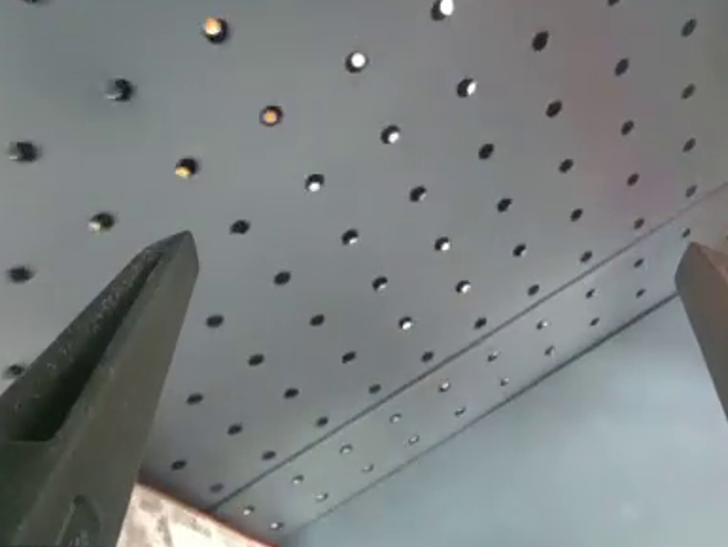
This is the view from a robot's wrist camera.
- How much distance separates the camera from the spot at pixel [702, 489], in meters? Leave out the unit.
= 0.239
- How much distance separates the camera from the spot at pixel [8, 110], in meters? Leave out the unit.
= 0.131
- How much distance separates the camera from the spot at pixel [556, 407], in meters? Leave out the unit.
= 0.281
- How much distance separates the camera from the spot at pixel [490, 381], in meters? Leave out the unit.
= 0.273
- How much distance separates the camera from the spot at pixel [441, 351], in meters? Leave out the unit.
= 0.247
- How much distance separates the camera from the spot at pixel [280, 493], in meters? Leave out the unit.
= 0.265
